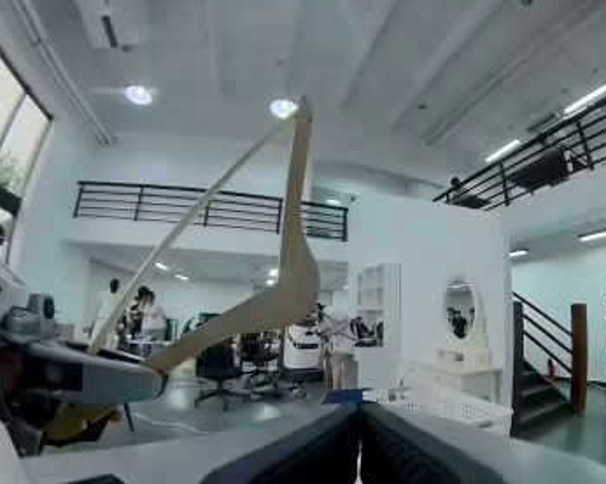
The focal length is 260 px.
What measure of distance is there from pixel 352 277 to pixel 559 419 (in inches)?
153.71

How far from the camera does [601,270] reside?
233.4 cm

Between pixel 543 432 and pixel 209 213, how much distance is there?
620.5 centimetres

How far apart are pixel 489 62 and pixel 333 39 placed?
312.4 cm

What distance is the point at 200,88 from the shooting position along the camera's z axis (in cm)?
576.0

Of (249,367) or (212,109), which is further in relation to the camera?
(212,109)

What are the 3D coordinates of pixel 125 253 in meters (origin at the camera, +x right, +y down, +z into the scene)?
(-3.951, 0.185, 5.576)

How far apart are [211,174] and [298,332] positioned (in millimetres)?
3821

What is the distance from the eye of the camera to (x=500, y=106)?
15.825ft

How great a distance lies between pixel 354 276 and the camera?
479.4 centimetres

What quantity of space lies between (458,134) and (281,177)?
4.733 m

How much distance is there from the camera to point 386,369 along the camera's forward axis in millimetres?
2988

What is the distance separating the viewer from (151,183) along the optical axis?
559.1 centimetres

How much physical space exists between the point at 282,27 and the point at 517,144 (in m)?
6.117

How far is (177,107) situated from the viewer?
601.4 cm

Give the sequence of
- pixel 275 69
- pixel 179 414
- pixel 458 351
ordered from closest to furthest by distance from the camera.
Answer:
pixel 458 351, pixel 179 414, pixel 275 69

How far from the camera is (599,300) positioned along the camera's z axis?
228.1cm

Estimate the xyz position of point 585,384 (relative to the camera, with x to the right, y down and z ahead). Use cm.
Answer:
(308.4, 158.3, 161.9)

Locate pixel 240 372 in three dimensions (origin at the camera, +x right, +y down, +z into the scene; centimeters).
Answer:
(-80.6, 156.2, 304.0)

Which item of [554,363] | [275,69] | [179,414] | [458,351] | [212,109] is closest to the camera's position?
[458,351]

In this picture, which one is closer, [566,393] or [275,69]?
[566,393]

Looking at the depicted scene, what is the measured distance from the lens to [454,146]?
6466 millimetres
